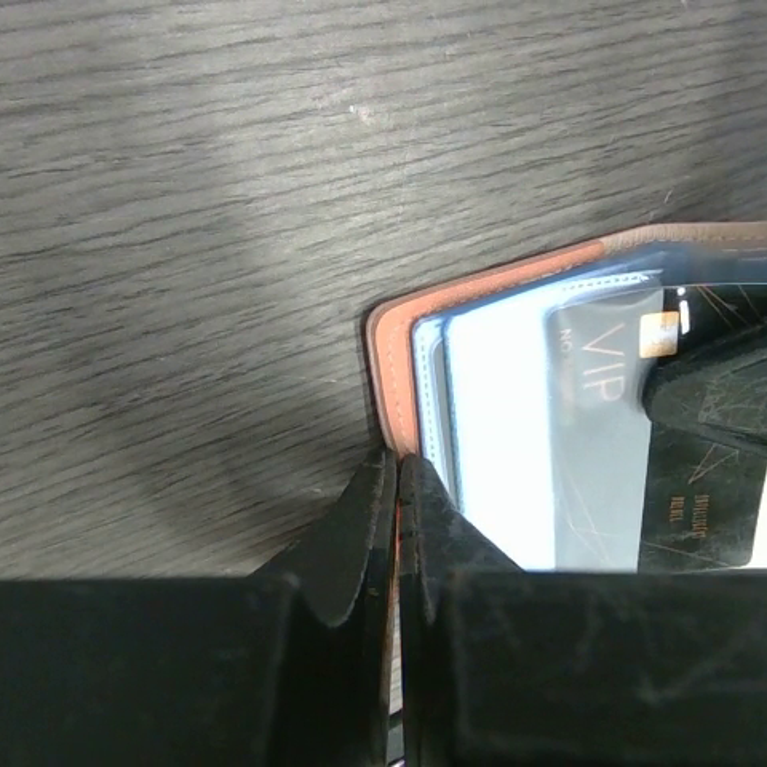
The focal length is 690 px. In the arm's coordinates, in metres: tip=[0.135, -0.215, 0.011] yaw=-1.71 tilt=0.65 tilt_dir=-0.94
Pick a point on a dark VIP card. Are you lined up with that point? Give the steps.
Dark VIP card: pixel (657, 488)
Where the gripper would land if it went straight down: (385, 465)
Gap right in the picture ~ 0.069 m
Gap up in the picture ~ -0.018 m
Picture right, in the arm's axes = (cos(yaw), sin(yaw)) = (cos(-1.71), sin(-1.71)) = (-0.139, -0.990)
Picture up, in the arm's axes = (-sin(yaw), cos(yaw)) = (0.990, -0.139)
Move = gap right * picture right + gap up * picture up = 0.069 * (-0.139, -0.990) + (-0.018) * (0.990, -0.139) = (-0.027, -0.066) m
Goal = tip + move = (0.135, -0.215) + (-0.027, -0.066) = (0.108, -0.281) m
Length of the move = sqrt((-0.027)**2 + (-0.066)**2) = 0.071 m
Lined up (within 0.02 m)? 0.071 >= 0.02, so no
